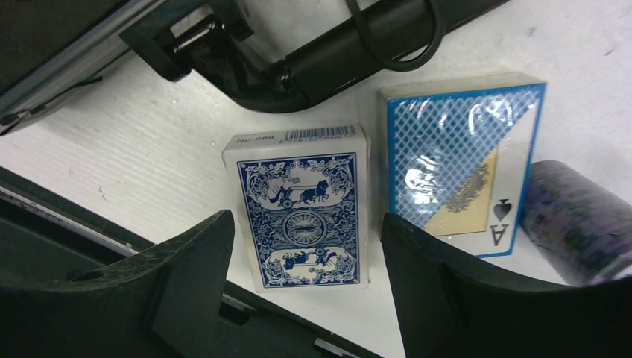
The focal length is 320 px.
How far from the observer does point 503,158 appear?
0.470 feet

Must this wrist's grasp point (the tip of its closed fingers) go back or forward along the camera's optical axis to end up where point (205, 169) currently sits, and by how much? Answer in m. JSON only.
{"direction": "forward", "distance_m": 0.022}

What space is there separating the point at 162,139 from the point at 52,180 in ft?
0.23

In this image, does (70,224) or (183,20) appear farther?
(70,224)

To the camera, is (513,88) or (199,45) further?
(513,88)

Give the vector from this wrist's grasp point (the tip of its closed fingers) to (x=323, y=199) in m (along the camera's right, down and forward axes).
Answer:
(0.008, -0.008, 0.008)

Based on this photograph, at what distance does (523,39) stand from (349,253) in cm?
12.9

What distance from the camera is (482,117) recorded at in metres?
0.14

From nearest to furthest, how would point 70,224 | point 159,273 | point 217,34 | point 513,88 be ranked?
point 159,273, point 217,34, point 513,88, point 70,224

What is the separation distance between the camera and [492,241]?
16.4cm

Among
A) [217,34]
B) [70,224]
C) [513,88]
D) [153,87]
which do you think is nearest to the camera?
[217,34]

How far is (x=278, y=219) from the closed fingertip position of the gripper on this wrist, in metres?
0.02

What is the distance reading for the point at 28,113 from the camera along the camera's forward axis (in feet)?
0.40

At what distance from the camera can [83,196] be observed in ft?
0.59

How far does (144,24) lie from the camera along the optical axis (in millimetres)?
94

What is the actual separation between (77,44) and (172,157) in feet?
0.26

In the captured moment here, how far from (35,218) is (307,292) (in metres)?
0.17

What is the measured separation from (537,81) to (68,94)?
0.19 m

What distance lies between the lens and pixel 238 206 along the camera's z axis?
0.524ft

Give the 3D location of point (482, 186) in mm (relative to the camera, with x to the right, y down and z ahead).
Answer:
(79, 4, 150)

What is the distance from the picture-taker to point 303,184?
0.15 m

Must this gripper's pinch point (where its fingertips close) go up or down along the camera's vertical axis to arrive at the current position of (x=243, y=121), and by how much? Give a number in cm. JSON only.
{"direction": "up", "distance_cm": 4.6}

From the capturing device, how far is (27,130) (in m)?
0.16

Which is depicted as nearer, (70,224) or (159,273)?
(159,273)

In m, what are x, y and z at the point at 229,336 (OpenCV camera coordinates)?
(-0.062, 0.115, 0.235)

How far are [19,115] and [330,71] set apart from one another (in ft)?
0.38

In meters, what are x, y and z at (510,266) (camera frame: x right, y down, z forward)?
(0.123, 0.055, 0.200)
